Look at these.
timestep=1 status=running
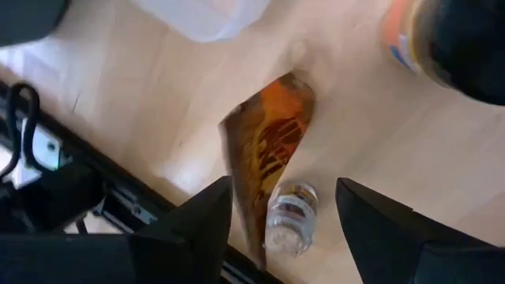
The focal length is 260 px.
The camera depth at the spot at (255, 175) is 13cm.
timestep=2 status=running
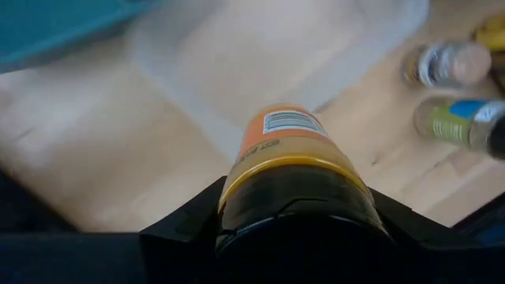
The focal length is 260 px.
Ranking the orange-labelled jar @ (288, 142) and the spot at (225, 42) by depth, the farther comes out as the spot at (225, 42).
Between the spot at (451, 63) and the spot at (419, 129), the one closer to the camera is the spot at (451, 63).
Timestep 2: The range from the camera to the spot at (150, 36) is 23cm.
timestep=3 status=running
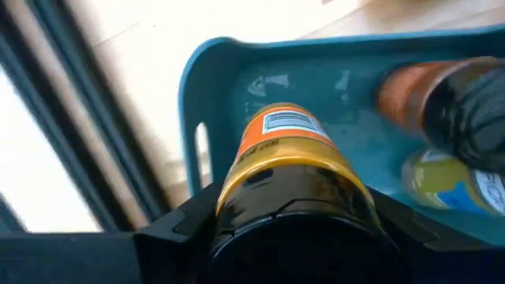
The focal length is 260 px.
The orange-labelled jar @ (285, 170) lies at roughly 7cm from the camera.
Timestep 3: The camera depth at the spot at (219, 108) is 19cm.
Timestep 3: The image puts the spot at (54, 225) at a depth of 29cm.
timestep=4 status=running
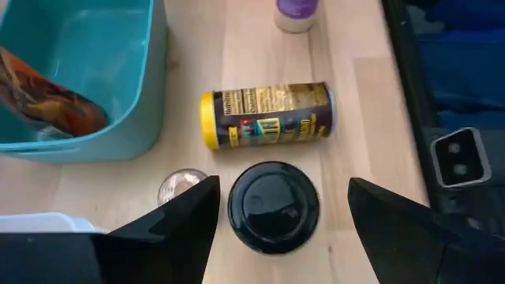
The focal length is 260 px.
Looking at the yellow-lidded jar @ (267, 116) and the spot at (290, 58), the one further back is the spot at (290, 58).
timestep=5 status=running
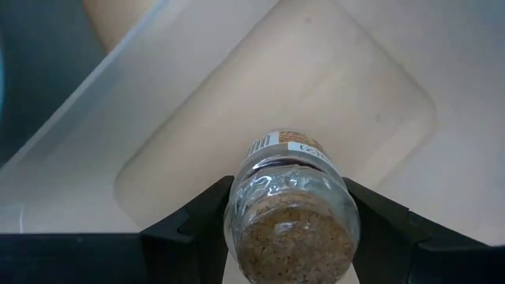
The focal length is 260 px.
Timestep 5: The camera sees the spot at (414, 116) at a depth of 14cm.
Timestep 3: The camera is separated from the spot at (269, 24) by 19cm.
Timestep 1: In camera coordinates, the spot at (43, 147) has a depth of 28cm.
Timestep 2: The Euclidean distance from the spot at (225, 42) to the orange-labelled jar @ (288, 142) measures 19cm.
